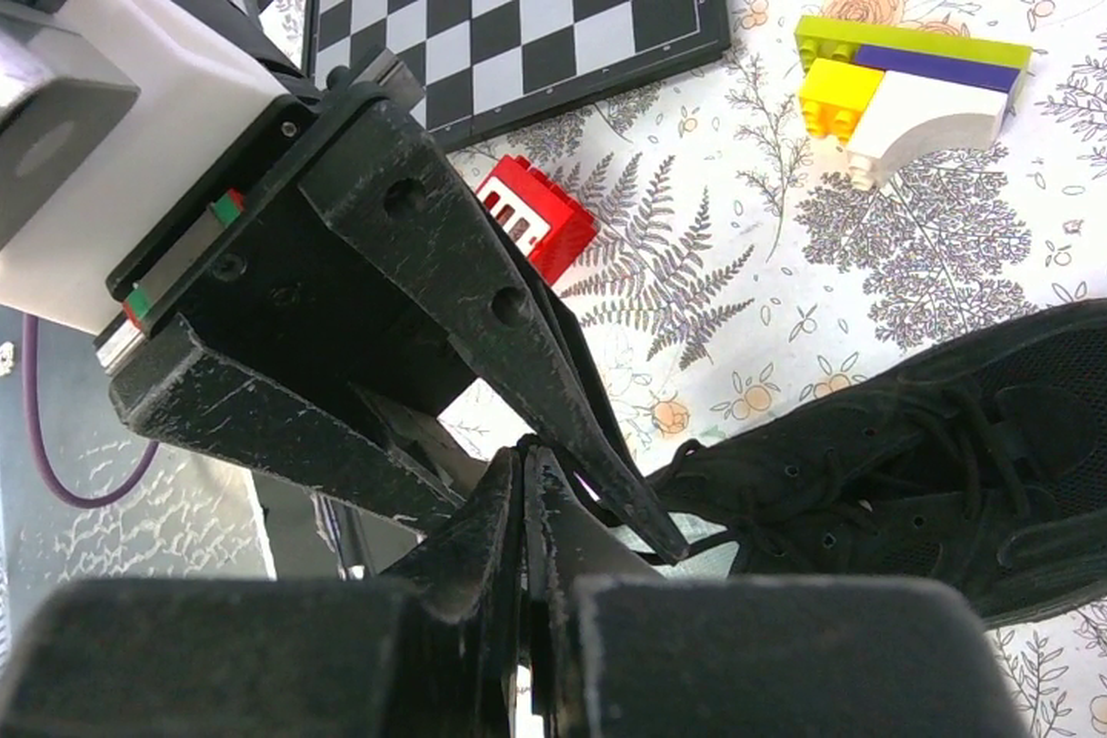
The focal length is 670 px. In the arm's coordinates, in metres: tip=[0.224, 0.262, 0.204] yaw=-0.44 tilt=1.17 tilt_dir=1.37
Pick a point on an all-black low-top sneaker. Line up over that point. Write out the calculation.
All-black low-top sneaker: at (972, 472)
Going straight down, the gripper lands at: (732, 496)
Gap right in the picture ≈ 0.092 m
Gap up in the picture ≈ 0.001 m
Picture right, in the arm's axes = (cos(yaw), sin(yaw)) = (cos(-0.44), sin(-0.44)) = (0.905, -0.426)
Picture up, in the arm's axes = (-sin(yaw), cos(yaw)) = (0.426, 0.905)
Move = gap right · picture right + gap up · picture up = 0.092 · (0.905, -0.426) + 0.001 · (0.426, 0.905) = (0.084, -0.038) m
New position = tip + move = (0.224, 0.262) + (0.084, -0.038) = (0.308, 0.224) m
Length of the move = √(0.084² + (-0.038)²) = 0.092 m
Lined up before moving (within 0.02 m)? 0.092 ≥ 0.02, so no
